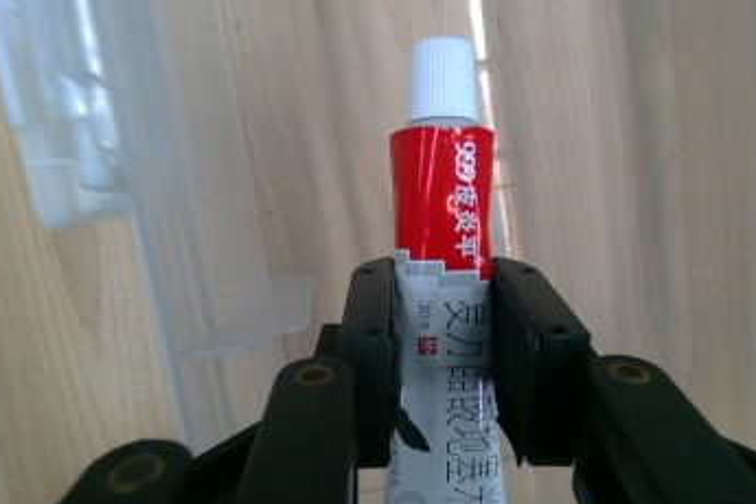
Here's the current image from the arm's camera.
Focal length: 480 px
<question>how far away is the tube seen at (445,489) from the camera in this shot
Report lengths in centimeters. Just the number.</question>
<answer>9</answer>
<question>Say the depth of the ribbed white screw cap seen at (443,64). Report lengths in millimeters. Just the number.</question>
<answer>97</answer>
